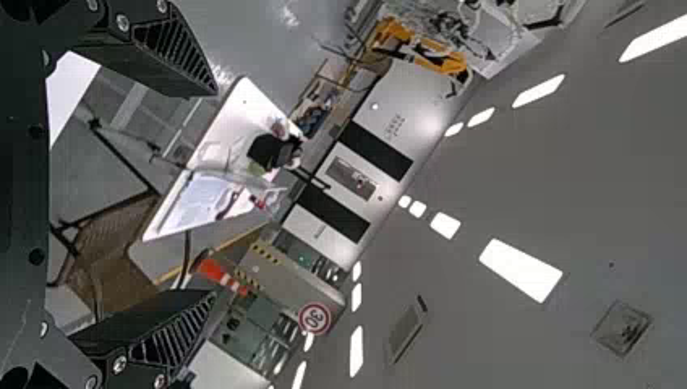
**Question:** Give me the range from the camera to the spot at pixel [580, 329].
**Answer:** about 2.01 meters

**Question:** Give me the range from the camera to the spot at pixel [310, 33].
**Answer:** about 3.49 meters

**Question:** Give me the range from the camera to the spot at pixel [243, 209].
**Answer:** about 1.98 meters

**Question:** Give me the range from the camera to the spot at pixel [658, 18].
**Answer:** about 3.32 meters

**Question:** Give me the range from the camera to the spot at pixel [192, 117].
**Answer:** about 2.29 meters

